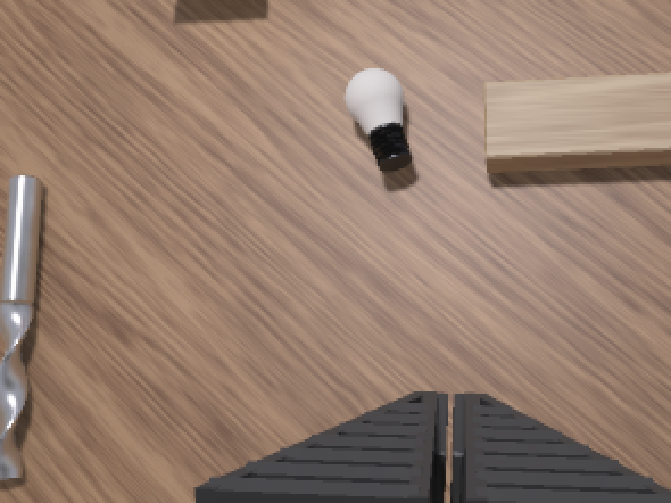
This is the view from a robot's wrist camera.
The camera sees the spot at (303,51) at a depth of 0.31 meters.
Along the camera's viewing axis, the spot at (508,110) is 0.27 meters out.
The block seen at (601,121) appears at a camera distance of 0.26 meters.
From the lens, the spot at (576,319) is about 0.26 meters away.
The block seen at (601,121) and the bulb seen at (380,117) sit about 0.08 meters from each other.
